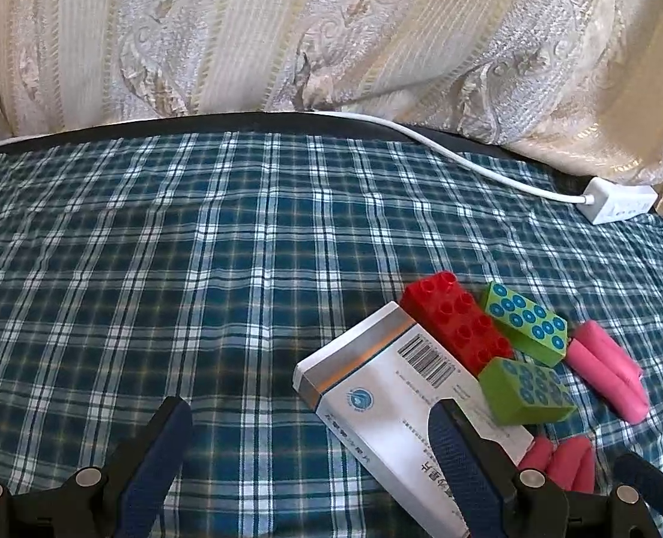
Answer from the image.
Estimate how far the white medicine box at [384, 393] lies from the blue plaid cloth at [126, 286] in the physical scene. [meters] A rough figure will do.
0.15

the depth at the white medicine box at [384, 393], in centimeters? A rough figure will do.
15

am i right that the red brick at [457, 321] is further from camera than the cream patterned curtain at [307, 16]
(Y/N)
N

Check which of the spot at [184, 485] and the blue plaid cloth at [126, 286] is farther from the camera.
blue plaid cloth at [126, 286]

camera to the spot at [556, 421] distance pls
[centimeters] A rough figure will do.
15

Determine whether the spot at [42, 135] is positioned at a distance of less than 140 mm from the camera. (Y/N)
N

